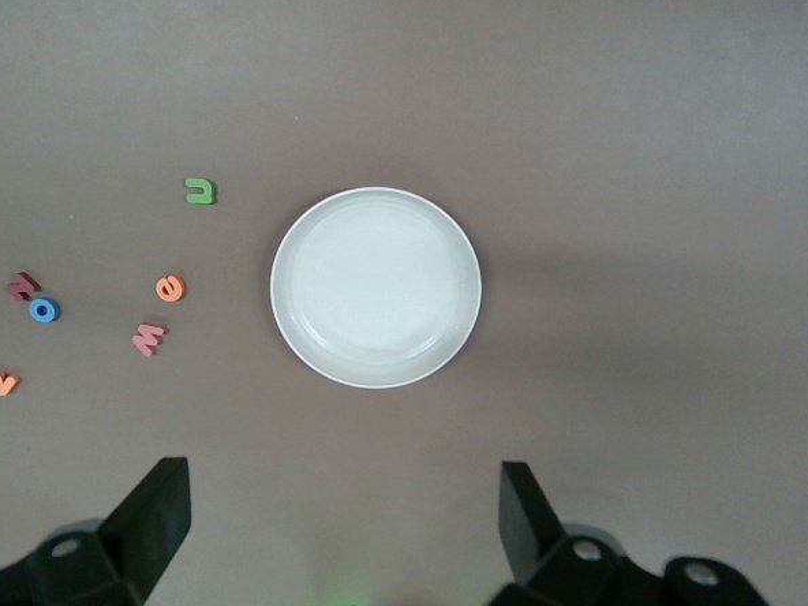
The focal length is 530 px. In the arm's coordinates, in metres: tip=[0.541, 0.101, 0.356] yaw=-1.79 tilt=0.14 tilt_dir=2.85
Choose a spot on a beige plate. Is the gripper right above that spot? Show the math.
Beige plate: pixel (377, 288)
Spot straight below the gripper: (372, 249)
Error right in the image ≈ 0.004 m
Error up in the image ≈ -0.040 m
Image right, in the arm's axes = (cos(yaw), sin(yaw)) = (cos(-1.79), sin(-1.79)) = (-0.217, -0.976)
Image up, in the arm's axes = (-sin(yaw), cos(yaw)) = (0.976, -0.217)
Move = error right × image right + error up × image up = 0.004 × (-0.217, -0.976) + (-0.040) × (0.976, -0.217) = (-0.040, 0.005) m
New position = tip + move = (0.541, 0.101) + (-0.040, 0.005) = (0.501, 0.106) m
Distance to move = √((-0.040)² + 0.005²) = 0.040 m
Lined up (within 0.02 m)? 0.040 ≥ 0.02, so no
